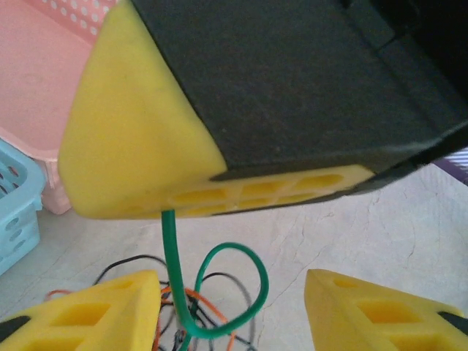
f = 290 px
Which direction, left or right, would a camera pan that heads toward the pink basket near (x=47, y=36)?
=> left
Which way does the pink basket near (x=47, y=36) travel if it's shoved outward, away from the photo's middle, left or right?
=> left
